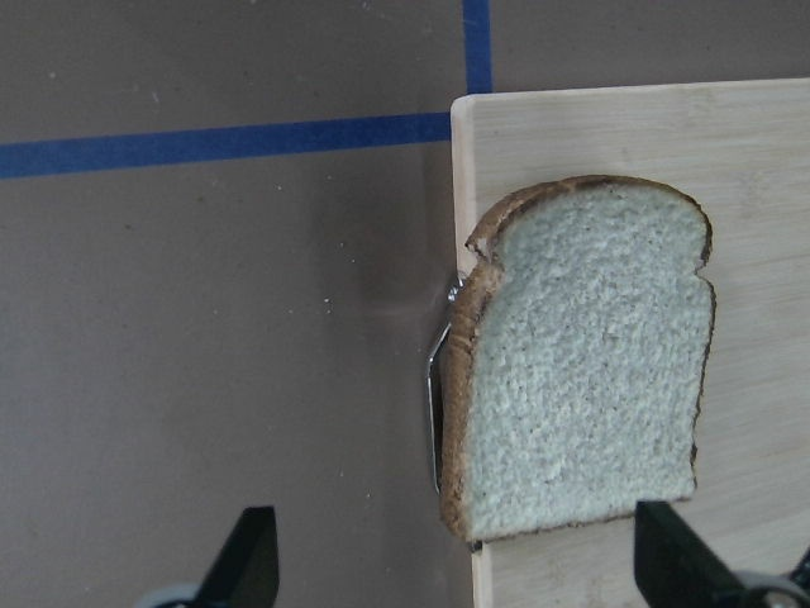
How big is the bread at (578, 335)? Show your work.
Actual size ≈ 13.4 cm
Edge pixels: (574, 523), (582, 177)
Size in pixels = √((582 − 574)² + (523 − 177)²) = 346 px
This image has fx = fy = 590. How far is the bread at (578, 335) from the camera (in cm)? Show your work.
Distance from the camera = focal length × actual size / size in pixels = 590 × 13.4 / 346 = 22.8 cm
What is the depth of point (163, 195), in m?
0.19
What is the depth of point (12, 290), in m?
0.18
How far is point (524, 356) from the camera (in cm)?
21.3
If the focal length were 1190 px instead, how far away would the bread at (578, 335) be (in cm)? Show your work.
Distance from the camera = focal length × actual size / size in pixels = 1190 × 13.4 / 346 = 46.1 cm
